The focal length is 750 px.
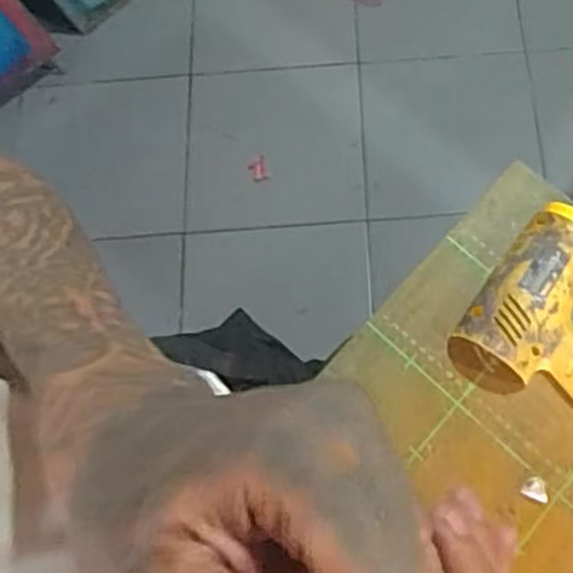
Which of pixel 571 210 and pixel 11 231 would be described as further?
pixel 571 210

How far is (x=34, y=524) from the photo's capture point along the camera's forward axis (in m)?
0.324

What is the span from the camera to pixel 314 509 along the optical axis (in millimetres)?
180

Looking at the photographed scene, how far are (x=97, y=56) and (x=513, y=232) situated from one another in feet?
4.775

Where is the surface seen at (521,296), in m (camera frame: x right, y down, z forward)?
(0.188, 0.008, 0.578)

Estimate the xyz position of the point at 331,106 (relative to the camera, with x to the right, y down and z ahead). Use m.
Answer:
(0.109, -0.424, 1.718)

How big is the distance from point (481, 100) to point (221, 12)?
67.6cm

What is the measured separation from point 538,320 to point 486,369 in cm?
6.2

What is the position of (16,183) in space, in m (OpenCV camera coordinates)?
(-0.131, -0.054, 0.397)

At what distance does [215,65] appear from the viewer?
1787 millimetres

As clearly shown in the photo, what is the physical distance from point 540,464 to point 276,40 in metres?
1.434

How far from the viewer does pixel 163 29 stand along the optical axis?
1.823m

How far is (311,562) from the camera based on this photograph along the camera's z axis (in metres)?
0.178

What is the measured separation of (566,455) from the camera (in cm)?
57.8

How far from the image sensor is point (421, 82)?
1.708 meters

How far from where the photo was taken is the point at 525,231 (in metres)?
0.610

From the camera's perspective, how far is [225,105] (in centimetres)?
176.8

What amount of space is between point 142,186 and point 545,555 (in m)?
1.395

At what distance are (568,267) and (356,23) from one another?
1352mm

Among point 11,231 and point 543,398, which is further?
point 543,398
